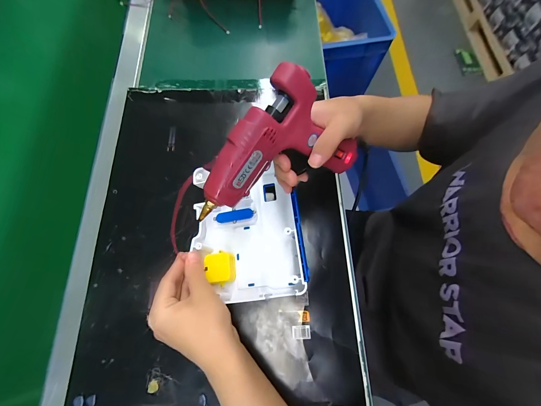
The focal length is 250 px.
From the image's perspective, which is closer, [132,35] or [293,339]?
[293,339]

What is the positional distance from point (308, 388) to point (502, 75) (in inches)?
73.56

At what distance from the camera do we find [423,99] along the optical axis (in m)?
0.383

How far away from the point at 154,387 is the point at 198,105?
1.385ft

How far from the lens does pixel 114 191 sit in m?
0.379

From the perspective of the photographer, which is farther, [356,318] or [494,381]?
[356,318]

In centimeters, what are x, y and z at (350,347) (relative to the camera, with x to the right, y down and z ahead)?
(10.3, 18.7, 32.4)

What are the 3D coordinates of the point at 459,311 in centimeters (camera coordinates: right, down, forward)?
(17.7, 10.1, 23.4)

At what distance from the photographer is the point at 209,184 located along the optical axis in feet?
0.782

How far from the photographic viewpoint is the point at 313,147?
259 mm

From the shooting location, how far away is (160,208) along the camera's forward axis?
380 millimetres

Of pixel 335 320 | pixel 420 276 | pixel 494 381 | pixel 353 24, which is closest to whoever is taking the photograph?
pixel 494 381

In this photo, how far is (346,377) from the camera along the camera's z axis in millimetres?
312

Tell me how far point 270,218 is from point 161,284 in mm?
161

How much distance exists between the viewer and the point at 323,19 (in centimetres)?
93.9

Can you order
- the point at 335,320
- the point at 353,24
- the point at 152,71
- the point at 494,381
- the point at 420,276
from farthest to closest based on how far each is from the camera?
1. the point at 353,24
2. the point at 152,71
3. the point at 335,320
4. the point at 420,276
5. the point at 494,381

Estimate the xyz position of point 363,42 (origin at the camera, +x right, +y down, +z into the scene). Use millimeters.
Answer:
(276, -475, 736)

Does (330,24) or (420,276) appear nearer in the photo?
(420,276)

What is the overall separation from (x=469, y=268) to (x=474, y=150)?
0.147 metres

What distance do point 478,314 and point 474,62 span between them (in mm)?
1838

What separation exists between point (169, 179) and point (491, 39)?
76.66 inches

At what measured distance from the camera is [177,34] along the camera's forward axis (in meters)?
0.511

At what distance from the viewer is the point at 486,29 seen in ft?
4.731
